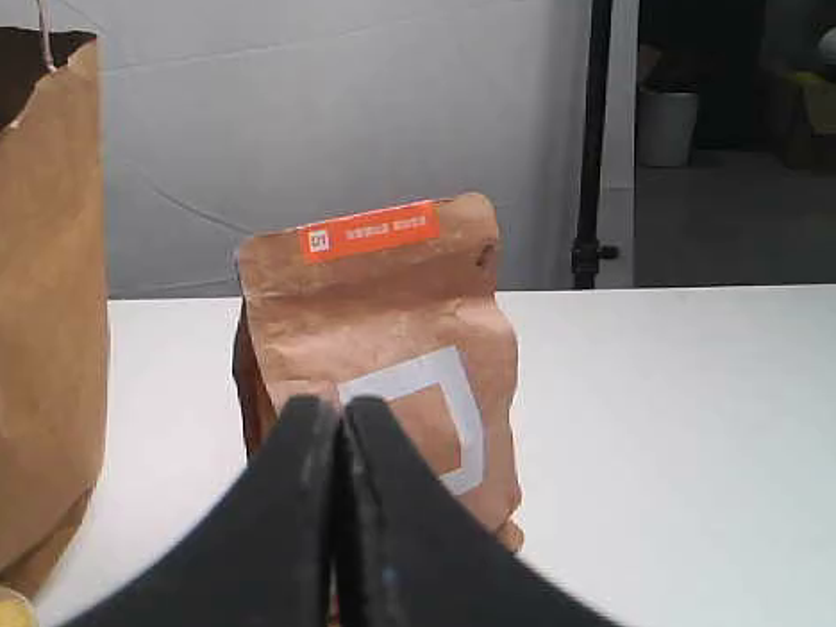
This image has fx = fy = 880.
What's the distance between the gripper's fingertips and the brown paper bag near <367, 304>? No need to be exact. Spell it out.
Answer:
Twenty-six centimetres.
